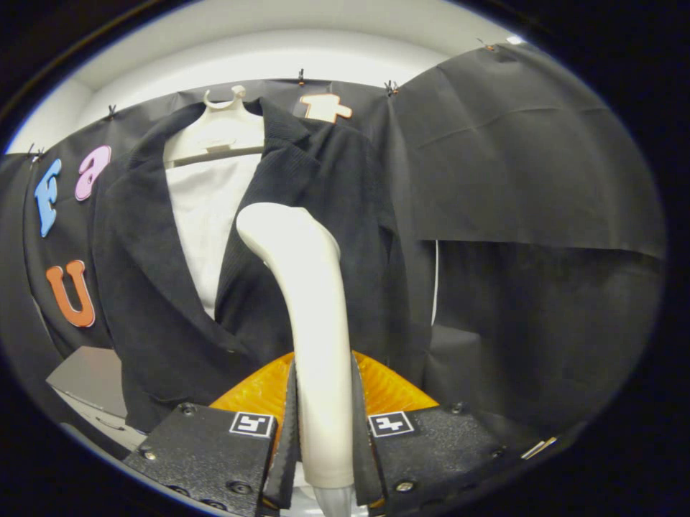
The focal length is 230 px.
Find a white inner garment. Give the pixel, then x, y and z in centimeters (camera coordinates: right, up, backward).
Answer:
[209, 216], at (-13.9, 5.1, -20.7)

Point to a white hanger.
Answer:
(221,126)

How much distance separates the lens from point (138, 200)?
0.164 metres

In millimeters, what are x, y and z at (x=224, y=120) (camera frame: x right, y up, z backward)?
(-158, 217, -227)

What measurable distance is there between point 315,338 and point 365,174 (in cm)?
23.6

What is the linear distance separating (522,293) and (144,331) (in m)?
0.857

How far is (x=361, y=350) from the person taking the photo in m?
0.258

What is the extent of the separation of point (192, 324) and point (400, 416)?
0.692 ft

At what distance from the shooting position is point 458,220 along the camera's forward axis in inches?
25.30

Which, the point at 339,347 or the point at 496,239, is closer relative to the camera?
the point at 339,347

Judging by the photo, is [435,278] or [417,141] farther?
[435,278]

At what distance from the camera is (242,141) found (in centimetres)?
23.0

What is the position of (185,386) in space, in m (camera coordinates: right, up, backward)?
(-0.180, -0.170, -0.175)

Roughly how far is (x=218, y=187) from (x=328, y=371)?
8.93 inches

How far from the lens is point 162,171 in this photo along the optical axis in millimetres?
181

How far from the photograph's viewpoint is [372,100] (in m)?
0.783

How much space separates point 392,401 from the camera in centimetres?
8.1

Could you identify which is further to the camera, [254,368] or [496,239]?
[496,239]

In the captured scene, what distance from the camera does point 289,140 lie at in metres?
0.226
